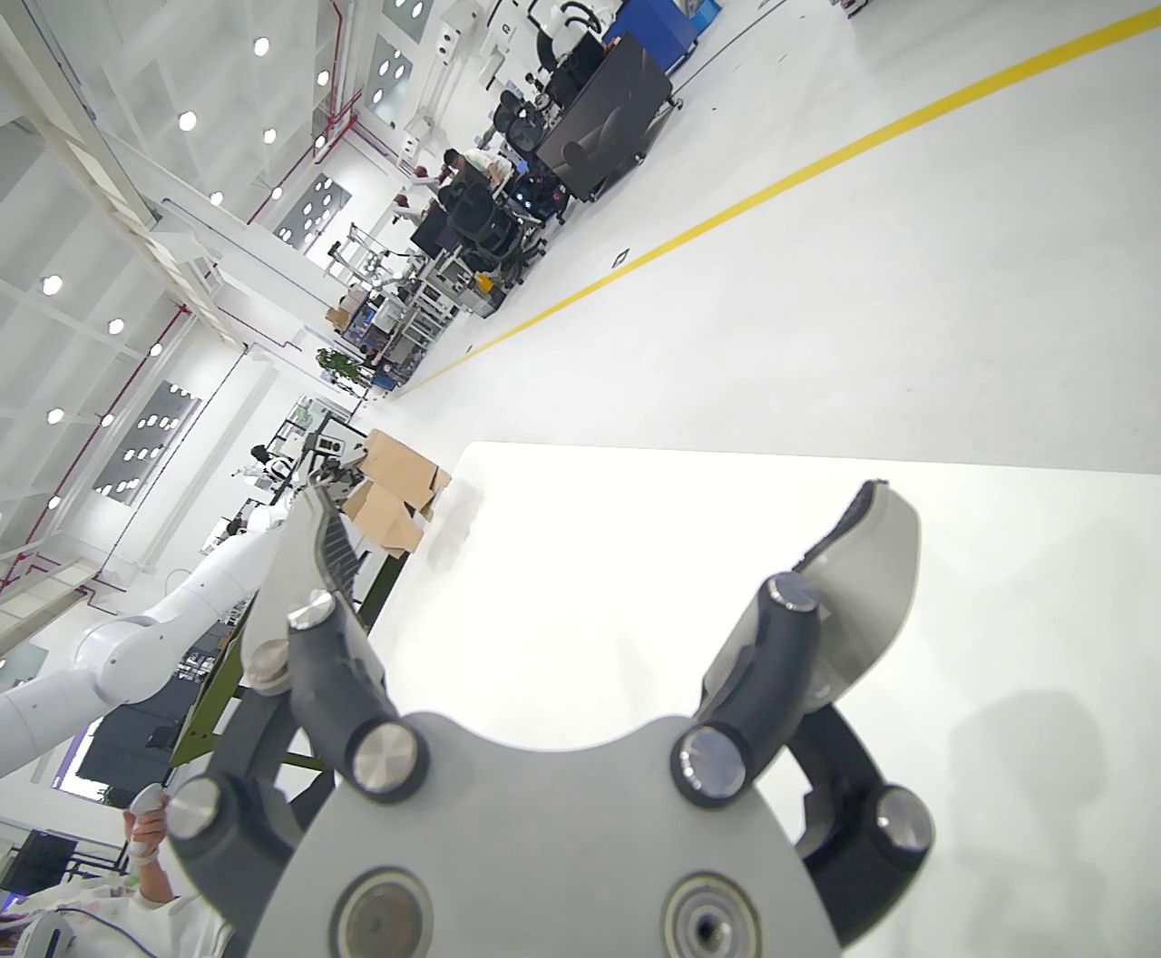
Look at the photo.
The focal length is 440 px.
- lens-to-brown cardboard carton at pixel (381, 517) distance: 71.0 centimetres
- physical length of the box at pixel (396, 467): 14.7 centimetres
- the box at pixel (396, 467) camera distance: 74.5 centimetres
- the box at pixel (396, 467) width: 7.9 centimetres
